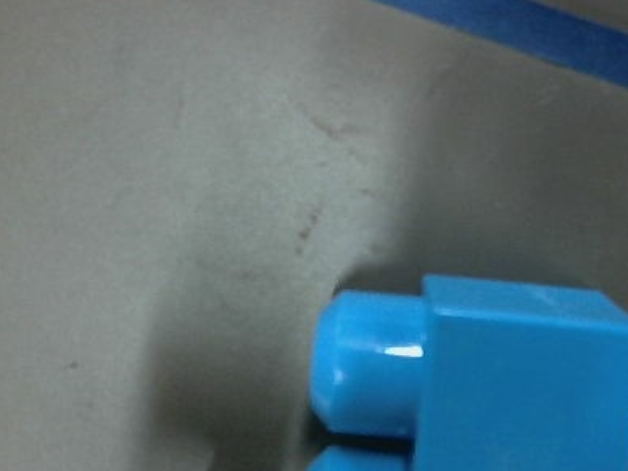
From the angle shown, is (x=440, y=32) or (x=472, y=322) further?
(x=440, y=32)

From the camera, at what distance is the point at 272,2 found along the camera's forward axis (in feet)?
0.494

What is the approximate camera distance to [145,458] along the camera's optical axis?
6.54 inches

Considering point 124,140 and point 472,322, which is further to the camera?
point 124,140

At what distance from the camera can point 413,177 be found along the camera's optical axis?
15.3 cm

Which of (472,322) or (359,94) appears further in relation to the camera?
(359,94)

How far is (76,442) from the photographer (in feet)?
0.548

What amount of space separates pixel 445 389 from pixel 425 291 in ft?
0.075

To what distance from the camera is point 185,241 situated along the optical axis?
15.9 cm

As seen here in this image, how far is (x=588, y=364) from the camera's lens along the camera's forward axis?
0.124 meters

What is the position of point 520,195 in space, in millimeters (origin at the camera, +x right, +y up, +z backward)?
(43, 8, -151)

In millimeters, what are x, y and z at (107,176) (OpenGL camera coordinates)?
(-42, 12, -159)

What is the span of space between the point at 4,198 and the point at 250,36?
2.41 inches

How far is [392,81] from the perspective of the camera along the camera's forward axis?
15.0 centimetres

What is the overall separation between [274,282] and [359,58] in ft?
0.161

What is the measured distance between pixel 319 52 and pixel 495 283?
5.9cm

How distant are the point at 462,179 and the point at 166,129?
0.061 m

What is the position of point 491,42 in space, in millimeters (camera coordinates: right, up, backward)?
(35, 39, -147)

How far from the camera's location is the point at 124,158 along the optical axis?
158 millimetres

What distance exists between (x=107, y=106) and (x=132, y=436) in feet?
0.231

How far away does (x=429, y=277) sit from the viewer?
154 millimetres
